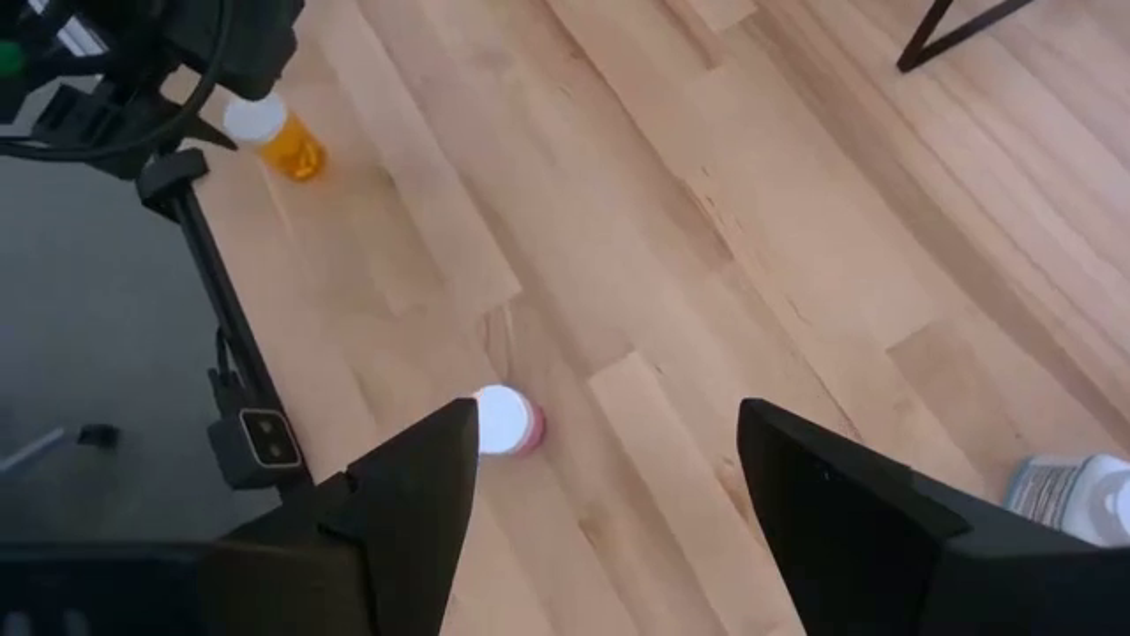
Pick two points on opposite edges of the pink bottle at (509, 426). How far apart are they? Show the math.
Physical size ≈ 3.8 cm
Endpoints: (509, 386), (509, 454)
Size in pixels = 454 - 386 = 68 px
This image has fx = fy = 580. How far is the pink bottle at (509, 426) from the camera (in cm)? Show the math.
Distance = focal length · physical size / size in pixels = 580 · 3.8 / 68 = 32.4 cm
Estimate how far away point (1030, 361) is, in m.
0.364
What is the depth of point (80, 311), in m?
1.406
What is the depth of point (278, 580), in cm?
4.3
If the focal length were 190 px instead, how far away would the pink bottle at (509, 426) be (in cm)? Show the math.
Distance = focal length · physical size / size in pixels = 190 · 3.8 / 68 = 10.6 cm
